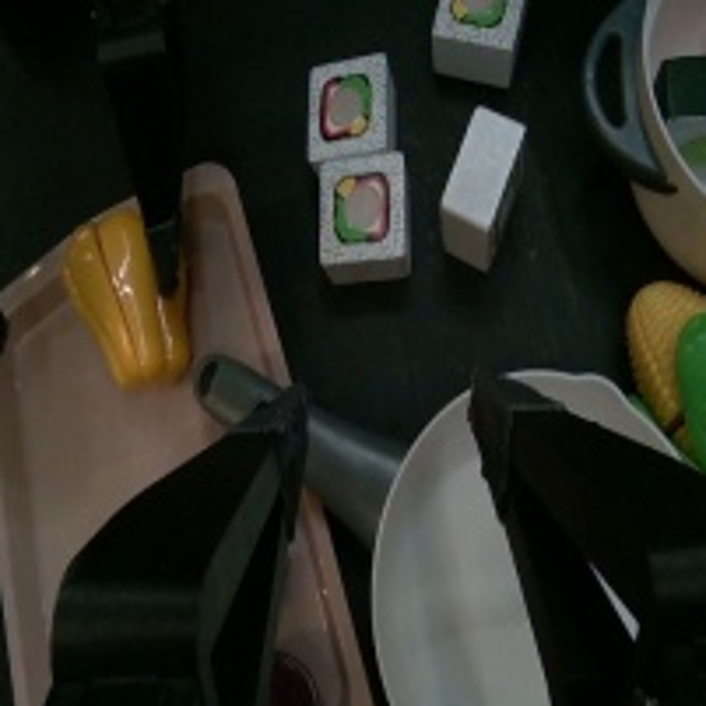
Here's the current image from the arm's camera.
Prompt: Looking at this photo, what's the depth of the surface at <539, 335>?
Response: The camera is 0.232 metres from the surface at <539, 335>.

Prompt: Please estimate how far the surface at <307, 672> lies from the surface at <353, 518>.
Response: Somewhere around 0.051 metres.

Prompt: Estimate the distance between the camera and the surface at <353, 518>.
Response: Around 0.214 metres.

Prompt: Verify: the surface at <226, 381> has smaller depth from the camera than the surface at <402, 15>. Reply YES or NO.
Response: YES

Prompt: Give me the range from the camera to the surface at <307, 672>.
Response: Depth: 0.220 metres.

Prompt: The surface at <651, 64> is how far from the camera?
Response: 0.209 metres from the camera.

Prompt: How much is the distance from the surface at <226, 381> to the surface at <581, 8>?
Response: approx 0.211 metres

